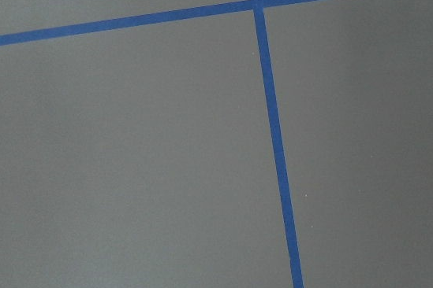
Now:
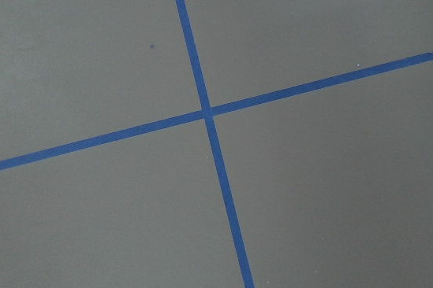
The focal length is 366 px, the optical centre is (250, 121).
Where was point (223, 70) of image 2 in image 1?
out of view
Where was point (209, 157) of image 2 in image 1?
[253, 56]
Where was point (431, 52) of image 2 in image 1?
out of view
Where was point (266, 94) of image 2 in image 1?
out of view
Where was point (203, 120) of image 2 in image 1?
[252, 11]
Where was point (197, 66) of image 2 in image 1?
out of view
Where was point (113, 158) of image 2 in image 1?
[146, 44]
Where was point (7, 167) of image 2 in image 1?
[28, 41]
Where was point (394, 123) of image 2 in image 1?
out of view
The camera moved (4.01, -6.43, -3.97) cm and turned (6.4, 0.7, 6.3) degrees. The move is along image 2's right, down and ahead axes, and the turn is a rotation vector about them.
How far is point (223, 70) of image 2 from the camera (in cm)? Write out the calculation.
Match in image 1: out of view, so can't triangulate
Depth by eye ≈ 41.8 cm
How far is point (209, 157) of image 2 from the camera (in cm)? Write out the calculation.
Match in image 1: (253, 56)
Lens distortion: small
With the camera's turn undone = (253, 56) rotated by (-6.4, -0.7, -6.3) degrees = (244, 98)
Disparity in y = 98 − 157 = -59 px
Pixels from centre = 98 − 121 = -23 px
Depth = (focal length × move down − pixels from centre × move ahead) ÷ disparity = (366 × (-6.43) − (-23) × (-3.97)) ÷ (-59) = (-2353.38 − 91.31) ÷ (-59) = -2444.69 ÷ (-59) = 41.4 cm
